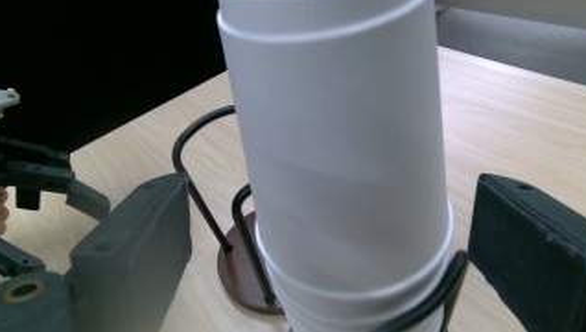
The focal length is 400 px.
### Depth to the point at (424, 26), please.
11 centimetres

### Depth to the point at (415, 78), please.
11 centimetres

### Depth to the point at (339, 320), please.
16 centimetres

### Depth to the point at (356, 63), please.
10 centimetres

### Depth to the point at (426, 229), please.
14 centimetres

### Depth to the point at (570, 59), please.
158 centimetres

